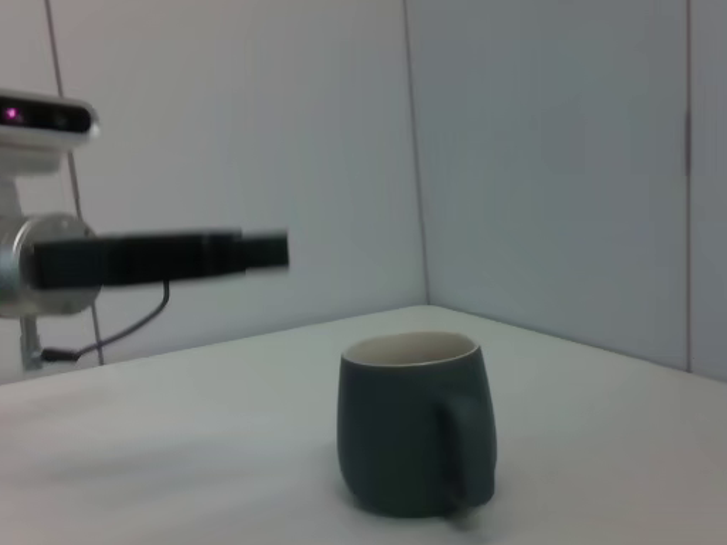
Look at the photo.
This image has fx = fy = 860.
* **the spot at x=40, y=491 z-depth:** 546 millimetres
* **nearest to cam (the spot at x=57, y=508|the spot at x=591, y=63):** The spot at x=57, y=508
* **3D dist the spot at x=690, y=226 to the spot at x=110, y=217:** 525 millimetres
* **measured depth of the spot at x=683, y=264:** 668 millimetres
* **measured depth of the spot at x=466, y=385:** 461 millimetres
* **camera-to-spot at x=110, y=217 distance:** 836 millimetres
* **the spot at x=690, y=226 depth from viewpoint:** 656 millimetres
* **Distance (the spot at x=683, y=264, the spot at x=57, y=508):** 480 millimetres
